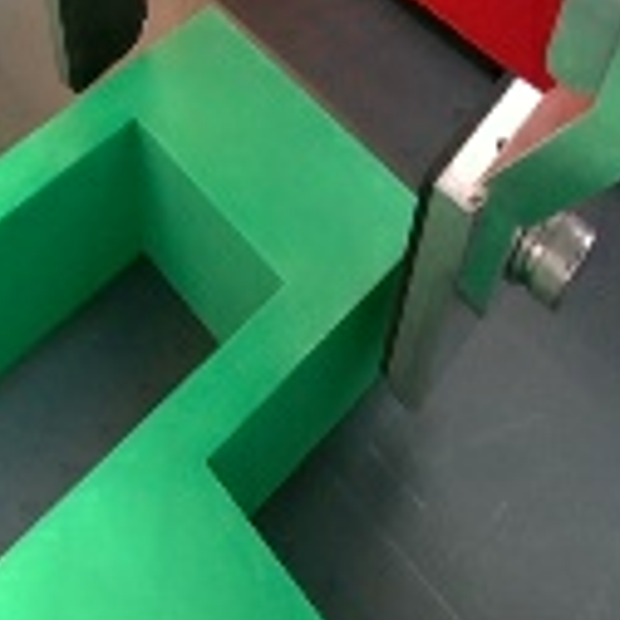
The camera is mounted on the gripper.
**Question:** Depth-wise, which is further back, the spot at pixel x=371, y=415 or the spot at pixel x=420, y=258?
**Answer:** spot at pixel x=371, y=415

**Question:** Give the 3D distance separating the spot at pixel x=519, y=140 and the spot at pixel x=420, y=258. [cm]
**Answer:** 2.1

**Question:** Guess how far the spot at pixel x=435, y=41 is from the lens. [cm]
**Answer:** 21.1

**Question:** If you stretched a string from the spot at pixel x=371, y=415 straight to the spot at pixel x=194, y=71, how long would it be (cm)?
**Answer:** 6.2

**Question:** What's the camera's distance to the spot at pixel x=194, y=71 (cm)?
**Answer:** 15.1

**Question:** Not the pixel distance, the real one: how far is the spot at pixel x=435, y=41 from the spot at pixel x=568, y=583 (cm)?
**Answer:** 11.3

